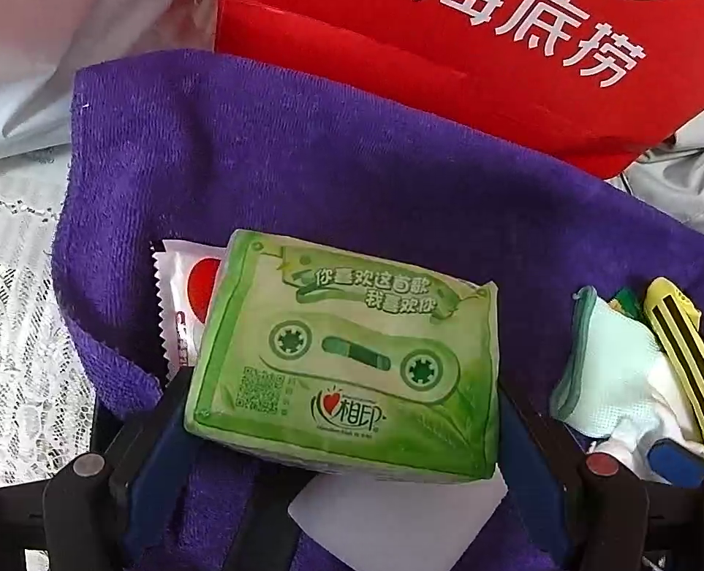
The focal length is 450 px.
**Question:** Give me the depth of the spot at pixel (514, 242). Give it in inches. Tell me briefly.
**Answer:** The z-distance from the camera to the spot at pixel (514, 242) is 8.0 in.

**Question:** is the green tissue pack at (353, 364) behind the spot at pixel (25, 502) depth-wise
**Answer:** Yes.

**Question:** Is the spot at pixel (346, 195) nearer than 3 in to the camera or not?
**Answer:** No.

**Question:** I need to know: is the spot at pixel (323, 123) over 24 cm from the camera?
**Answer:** No.

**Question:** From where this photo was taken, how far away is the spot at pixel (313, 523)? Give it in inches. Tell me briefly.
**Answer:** Seen from the camera, the spot at pixel (313, 523) lies at a depth of 4.6 in.

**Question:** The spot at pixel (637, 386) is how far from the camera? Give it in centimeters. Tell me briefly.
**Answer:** In this image, the depth of the spot at pixel (637, 386) is roughly 18.6 cm.

